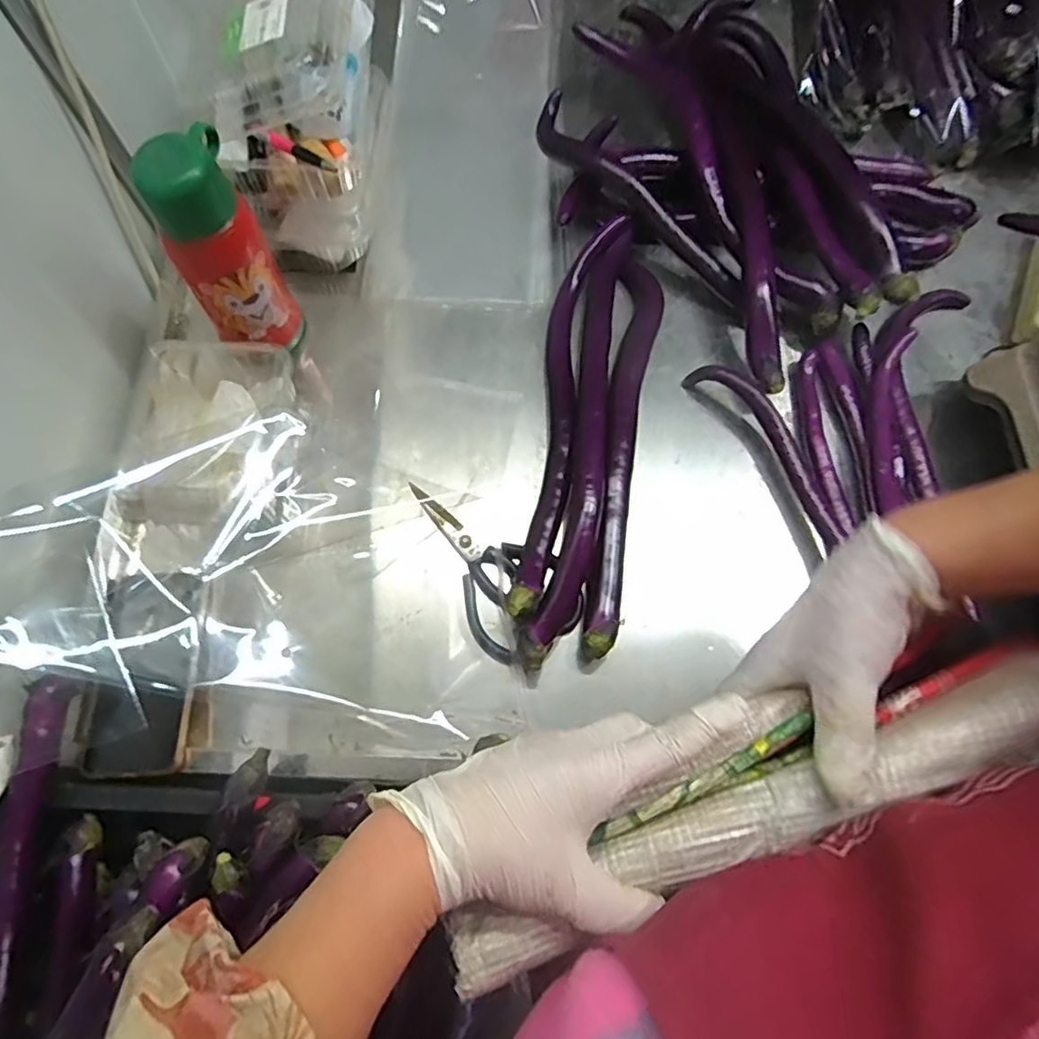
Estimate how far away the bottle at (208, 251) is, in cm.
54.4
